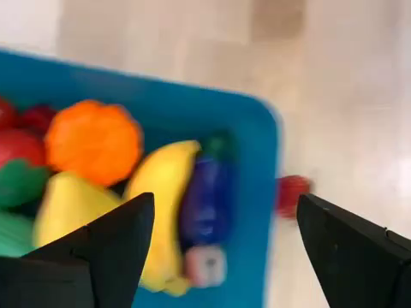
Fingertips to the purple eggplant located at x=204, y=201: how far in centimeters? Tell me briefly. 5.9 cm from the fingertips.
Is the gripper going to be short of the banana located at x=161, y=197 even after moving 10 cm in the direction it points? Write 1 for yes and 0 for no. 0
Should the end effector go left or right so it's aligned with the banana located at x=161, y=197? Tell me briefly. From what I can see, left.
